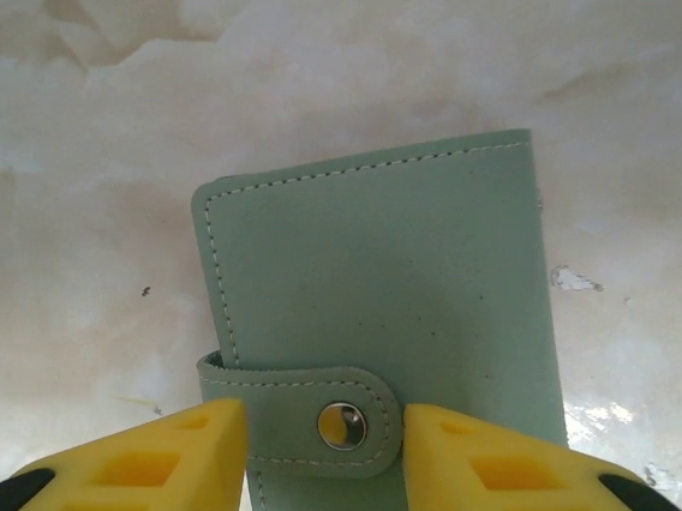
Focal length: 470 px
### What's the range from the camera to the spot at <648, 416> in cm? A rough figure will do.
around 12 centimetres

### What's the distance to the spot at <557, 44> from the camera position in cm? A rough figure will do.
around 11 centimetres

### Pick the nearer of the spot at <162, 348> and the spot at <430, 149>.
the spot at <430, 149>

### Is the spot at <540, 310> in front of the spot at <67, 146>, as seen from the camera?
yep

